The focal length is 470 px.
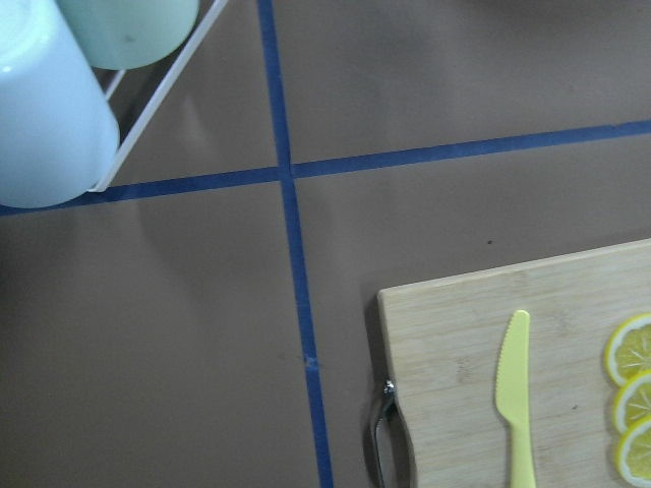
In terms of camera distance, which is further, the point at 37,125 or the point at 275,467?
the point at 275,467

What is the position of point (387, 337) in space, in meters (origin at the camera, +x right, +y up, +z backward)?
(0.042, -0.062, -0.325)

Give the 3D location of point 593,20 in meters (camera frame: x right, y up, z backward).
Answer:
(0.188, 0.159, -0.331)

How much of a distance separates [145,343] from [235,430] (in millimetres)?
87

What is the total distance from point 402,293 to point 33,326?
0.250 m

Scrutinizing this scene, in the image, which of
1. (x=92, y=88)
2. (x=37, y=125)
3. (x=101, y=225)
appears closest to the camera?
(x=37, y=125)

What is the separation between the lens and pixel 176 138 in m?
0.317

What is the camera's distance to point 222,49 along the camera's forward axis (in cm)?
31.6

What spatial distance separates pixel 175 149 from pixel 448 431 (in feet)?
0.885

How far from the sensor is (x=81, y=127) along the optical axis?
20.2 cm

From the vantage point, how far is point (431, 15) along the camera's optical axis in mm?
324

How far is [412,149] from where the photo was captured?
329mm

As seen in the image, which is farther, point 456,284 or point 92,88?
point 456,284

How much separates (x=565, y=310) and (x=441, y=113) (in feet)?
0.532

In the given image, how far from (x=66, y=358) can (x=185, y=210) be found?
12.9 centimetres

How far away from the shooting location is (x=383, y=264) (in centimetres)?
33.2

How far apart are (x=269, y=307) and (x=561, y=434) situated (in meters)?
0.227

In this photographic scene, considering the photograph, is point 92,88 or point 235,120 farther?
point 235,120

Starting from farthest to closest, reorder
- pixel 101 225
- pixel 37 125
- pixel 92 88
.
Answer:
pixel 101 225 → pixel 92 88 → pixel 37 125

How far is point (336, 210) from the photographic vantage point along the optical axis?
1.075 feet

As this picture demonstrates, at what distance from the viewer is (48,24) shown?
16.5 cm

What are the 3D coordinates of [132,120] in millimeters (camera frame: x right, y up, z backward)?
(-128, 84, -313)

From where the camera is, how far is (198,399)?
32.9 cm
